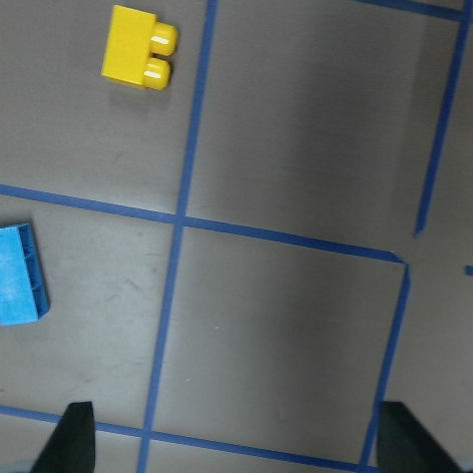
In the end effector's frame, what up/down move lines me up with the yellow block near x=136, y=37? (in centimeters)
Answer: up: 21.1 cm
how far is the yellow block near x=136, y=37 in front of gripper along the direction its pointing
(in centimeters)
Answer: 28.1 cm
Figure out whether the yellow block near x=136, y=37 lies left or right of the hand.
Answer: left
